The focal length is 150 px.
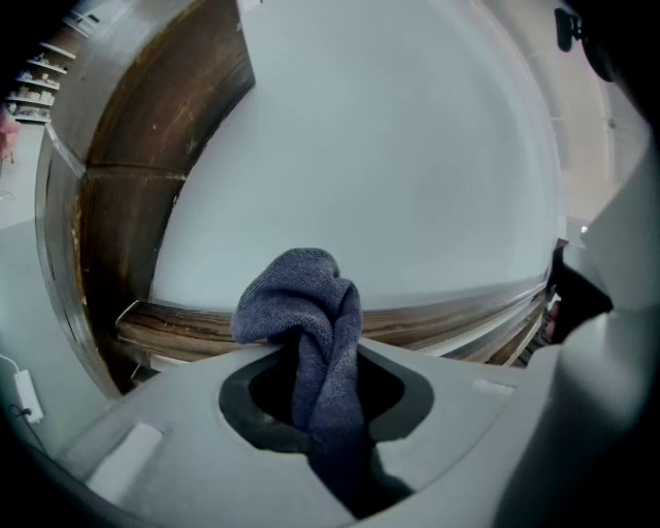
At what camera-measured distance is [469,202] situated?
0.254 meters

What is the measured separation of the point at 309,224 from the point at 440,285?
0.325 m

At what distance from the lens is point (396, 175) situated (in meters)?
0.209

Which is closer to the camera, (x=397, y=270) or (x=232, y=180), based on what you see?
(x=232, y=180)

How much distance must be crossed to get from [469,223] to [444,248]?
0.302 ft

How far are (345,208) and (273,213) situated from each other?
101mm

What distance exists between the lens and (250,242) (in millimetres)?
204

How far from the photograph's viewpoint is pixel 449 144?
0.200 m

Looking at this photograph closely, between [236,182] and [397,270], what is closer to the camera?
[236,182]

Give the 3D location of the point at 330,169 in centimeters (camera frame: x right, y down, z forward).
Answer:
(0.1, -12.5, 19.0)

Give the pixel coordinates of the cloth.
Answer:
(300, 303)

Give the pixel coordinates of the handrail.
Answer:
(455, 323)

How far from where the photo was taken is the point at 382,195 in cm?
21.7

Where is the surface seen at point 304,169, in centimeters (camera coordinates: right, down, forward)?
(-3.3, -12.1, 18.4)

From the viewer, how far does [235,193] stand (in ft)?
0.576

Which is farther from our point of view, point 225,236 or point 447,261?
point 447,261

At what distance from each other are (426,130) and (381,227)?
0.613 ft

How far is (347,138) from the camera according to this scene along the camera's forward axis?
17.7 centimetres

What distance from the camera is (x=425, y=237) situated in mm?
263
